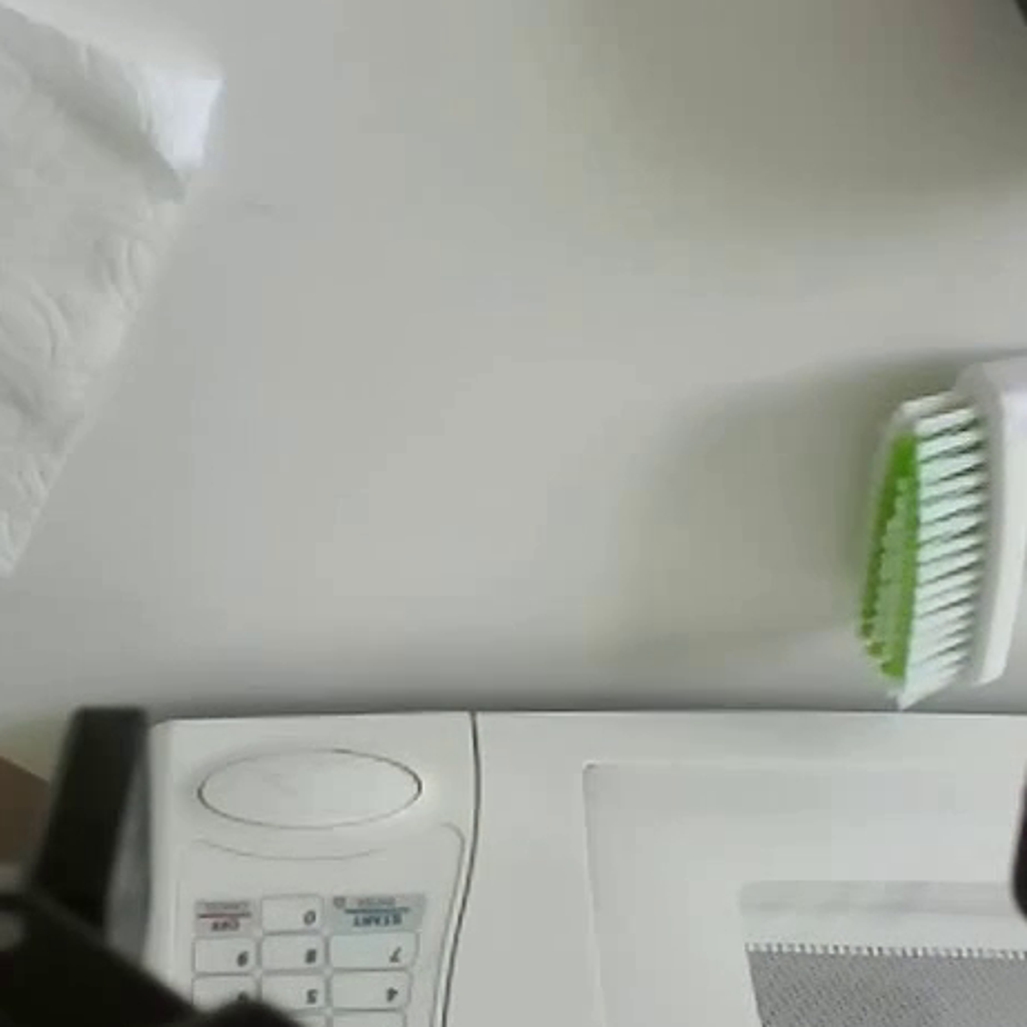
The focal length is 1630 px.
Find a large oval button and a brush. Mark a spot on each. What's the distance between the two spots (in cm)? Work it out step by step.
Large oval button: at (312, 788), depth ~ 47.4 cm
Brush: at (963, 525), depth ~ 41.5 cm
Difference in the image plane ~ 18.0 cm
Depth difference = 47.4 - 41.5 = 5.9 cm
Total distance = sqrt(difference in the image plane**2 + depth difference**2) = sqrt(18.0**2 + 5.9**2) = 18.9 cm
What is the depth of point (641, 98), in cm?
35.3
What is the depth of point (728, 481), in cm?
44.0
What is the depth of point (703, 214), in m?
0.38
